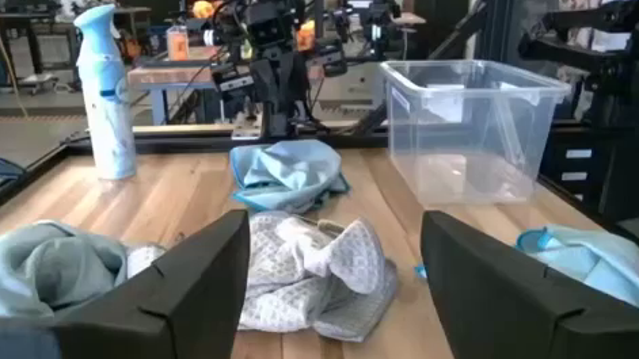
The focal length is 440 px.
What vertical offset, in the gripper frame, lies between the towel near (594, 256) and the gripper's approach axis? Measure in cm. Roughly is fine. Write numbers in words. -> thirteen centimetres down
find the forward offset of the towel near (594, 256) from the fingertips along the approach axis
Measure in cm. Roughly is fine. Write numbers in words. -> nineteen centimetres
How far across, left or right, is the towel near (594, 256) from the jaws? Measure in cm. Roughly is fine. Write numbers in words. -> twenty-two centimetres to the right
